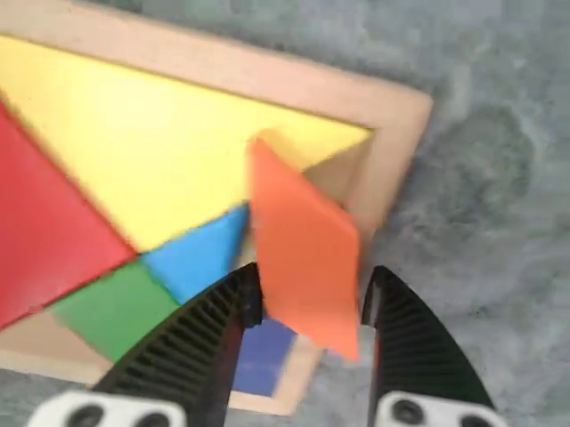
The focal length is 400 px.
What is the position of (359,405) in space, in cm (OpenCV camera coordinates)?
(2.6, 7.5, 15.8)

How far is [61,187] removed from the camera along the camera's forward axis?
0.10 m

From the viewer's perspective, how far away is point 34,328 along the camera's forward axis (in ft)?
0.43

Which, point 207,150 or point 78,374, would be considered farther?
point 78,374

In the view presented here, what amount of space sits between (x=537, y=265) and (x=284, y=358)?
0.09 metres

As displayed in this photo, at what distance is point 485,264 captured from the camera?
12.4 cm

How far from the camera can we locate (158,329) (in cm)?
9.5

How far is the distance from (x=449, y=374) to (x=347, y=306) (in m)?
0.04

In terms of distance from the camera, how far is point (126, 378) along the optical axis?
0.08 metres

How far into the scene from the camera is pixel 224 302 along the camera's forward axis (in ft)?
0.35

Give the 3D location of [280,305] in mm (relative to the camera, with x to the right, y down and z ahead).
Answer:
(-4, 28, 121)

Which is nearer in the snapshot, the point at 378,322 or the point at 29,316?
the point at 378,322

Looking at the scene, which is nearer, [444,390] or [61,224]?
[444,390]

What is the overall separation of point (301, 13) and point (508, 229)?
0.272 ft

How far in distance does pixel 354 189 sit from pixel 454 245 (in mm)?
39

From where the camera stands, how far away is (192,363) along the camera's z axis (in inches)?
3.40

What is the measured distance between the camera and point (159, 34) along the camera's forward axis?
85 mm
